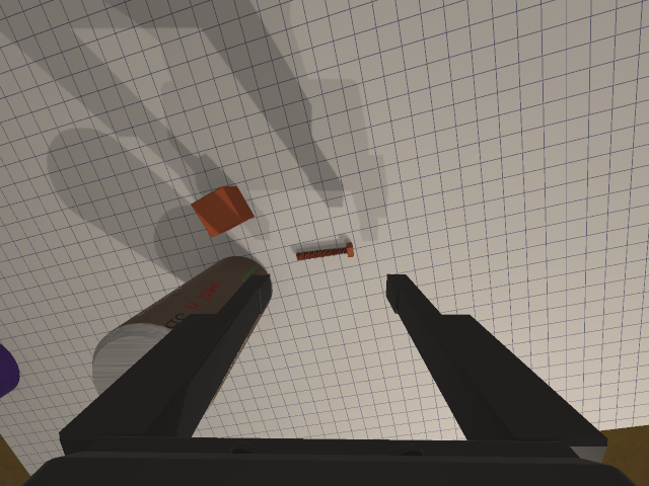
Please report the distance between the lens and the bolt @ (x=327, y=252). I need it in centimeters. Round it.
~21cm
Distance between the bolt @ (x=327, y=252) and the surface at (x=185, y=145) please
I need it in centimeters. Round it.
~16cm
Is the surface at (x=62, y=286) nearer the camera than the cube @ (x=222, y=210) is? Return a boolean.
false
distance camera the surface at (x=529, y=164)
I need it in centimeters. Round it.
~20cm
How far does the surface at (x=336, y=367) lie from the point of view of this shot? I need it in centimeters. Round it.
~26cm
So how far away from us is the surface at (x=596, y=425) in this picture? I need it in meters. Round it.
~0.26m
